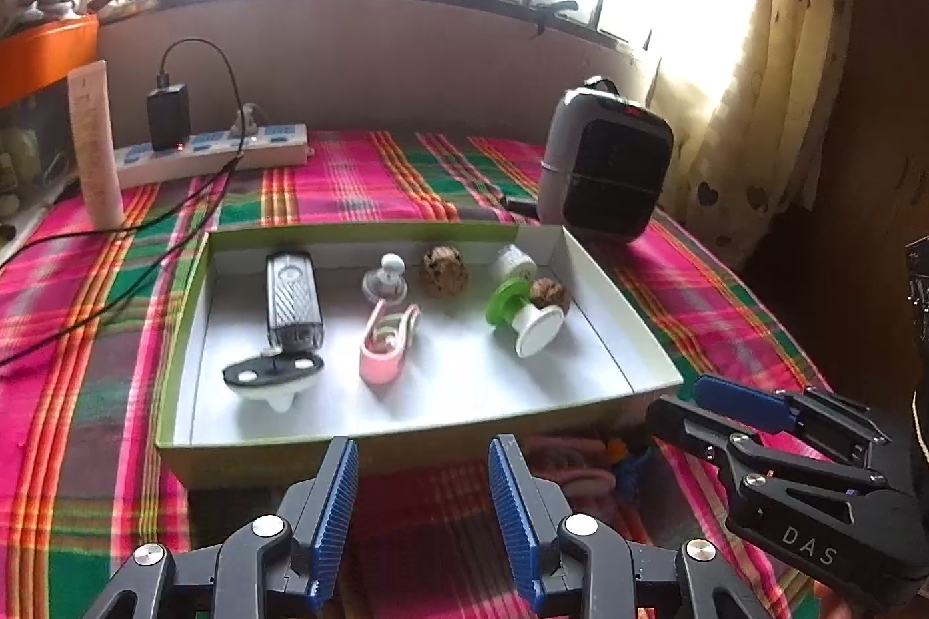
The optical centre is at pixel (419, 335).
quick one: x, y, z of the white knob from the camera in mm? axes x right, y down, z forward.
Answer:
(-19, -33, 224)
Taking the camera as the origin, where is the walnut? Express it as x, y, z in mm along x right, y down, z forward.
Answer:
(11, -41, 235)
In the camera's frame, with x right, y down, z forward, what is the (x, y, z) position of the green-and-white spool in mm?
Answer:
(54, -16, 214)
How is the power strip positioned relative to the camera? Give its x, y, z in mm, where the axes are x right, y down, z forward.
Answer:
(-210, -184, 339)
